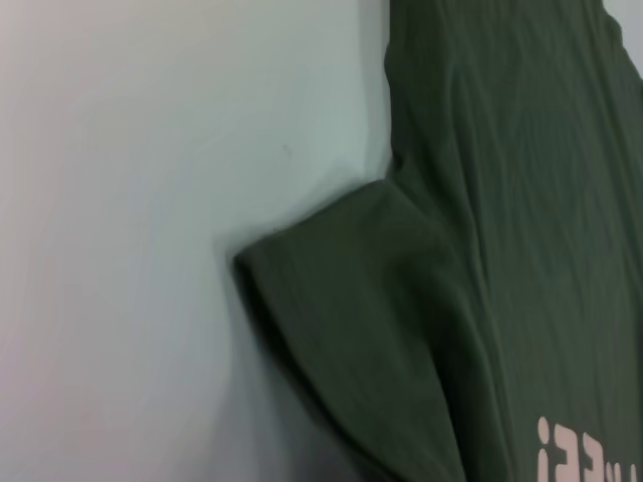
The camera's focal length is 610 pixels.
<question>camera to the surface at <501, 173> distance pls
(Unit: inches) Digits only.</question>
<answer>13.2</answer>
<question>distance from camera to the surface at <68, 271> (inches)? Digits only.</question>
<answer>5.3</answer>
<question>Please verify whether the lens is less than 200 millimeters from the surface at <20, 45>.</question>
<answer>yes</answer>
